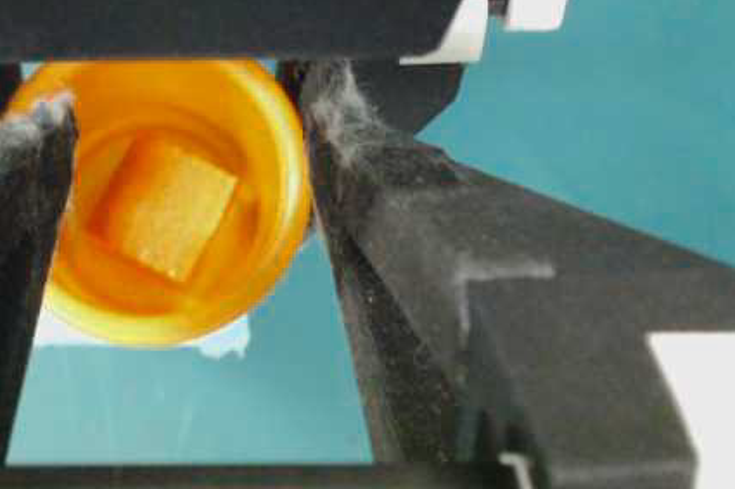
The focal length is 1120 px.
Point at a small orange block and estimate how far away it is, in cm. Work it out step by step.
Pixel: (168, 196)
Edge pixels: (135, 260), (190, 154)
Apparent size = √((190 − 135)² + (260 − 154)²) = 119 px
Actual size ≈ 2.3 cm
Depth = focal length × actual size ÷ apparent size = 1120 × 2.3 ÷ 119 = 21.6 cm
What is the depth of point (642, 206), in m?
0.331
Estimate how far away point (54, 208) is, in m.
0.153
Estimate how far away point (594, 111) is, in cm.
33.8
